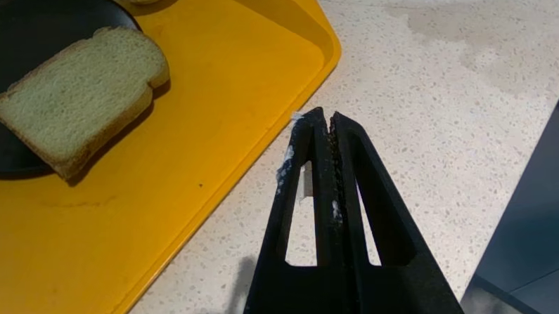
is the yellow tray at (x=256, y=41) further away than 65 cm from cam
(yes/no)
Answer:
No.
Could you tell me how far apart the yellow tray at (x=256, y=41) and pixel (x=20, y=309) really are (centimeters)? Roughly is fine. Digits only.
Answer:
30
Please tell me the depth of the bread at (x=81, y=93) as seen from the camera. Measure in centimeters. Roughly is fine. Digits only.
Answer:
37
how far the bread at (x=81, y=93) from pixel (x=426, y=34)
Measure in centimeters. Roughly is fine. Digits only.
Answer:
33
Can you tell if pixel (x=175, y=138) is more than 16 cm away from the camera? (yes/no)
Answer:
Yes.
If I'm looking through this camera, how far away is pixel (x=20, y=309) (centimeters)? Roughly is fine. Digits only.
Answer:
33
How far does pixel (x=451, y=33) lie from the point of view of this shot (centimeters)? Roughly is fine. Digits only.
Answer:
46
